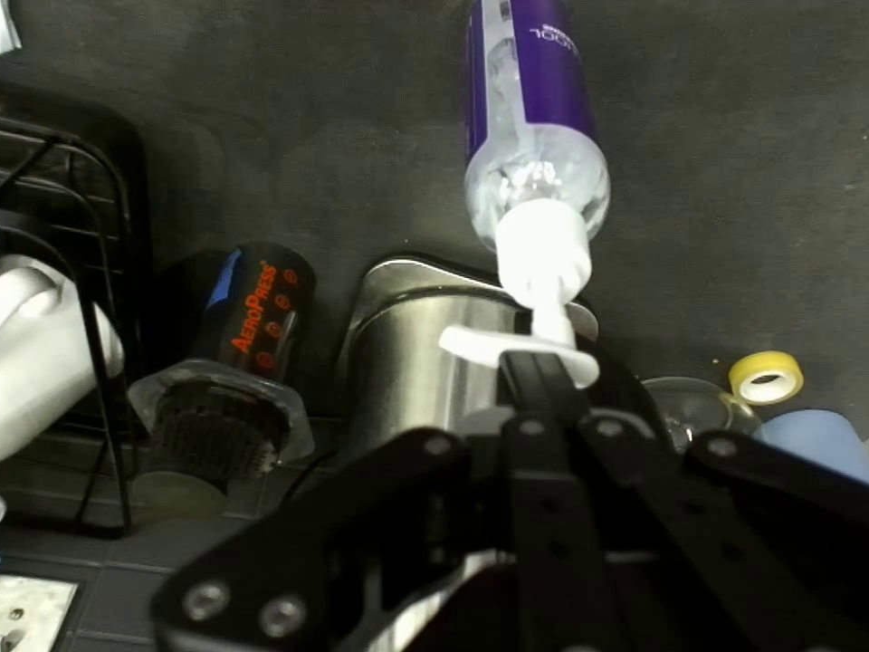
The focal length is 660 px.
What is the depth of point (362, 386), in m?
0.43
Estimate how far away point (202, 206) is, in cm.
41.8
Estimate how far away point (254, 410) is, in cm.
34.8
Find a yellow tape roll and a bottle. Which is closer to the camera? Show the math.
Yellow tape roll: pixel (765, 377), depth ~ 47.9 cm
Bottle: pixel (536, 170), depth ~ 19.6 cm
Depths: 19.6 < 47.9
Answer: bottle
